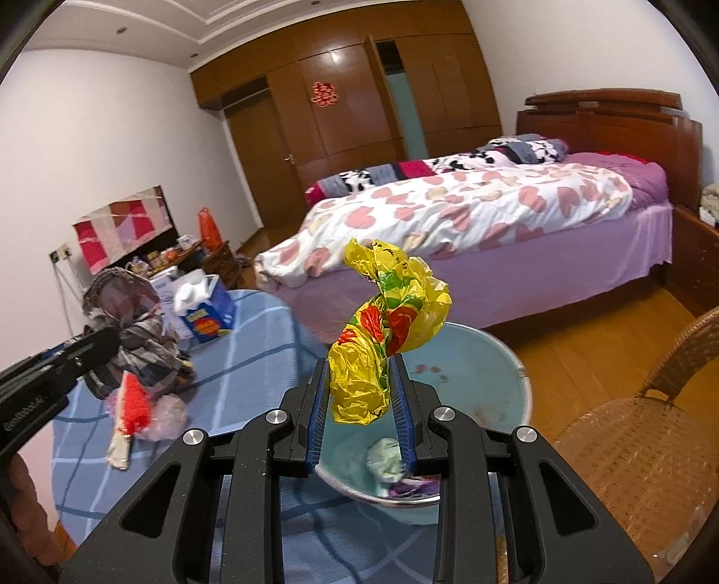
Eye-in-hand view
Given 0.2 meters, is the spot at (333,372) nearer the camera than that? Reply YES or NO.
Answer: YES
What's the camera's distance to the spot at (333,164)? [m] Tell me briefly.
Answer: Close to 3.08 meters.
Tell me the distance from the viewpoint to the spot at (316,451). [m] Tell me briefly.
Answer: The depth is 0.08 meters.
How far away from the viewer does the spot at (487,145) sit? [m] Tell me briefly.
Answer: Looks like 1.74 meters.
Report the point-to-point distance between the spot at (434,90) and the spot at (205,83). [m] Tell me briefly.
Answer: Roughly 2.93 meters in a straight line.
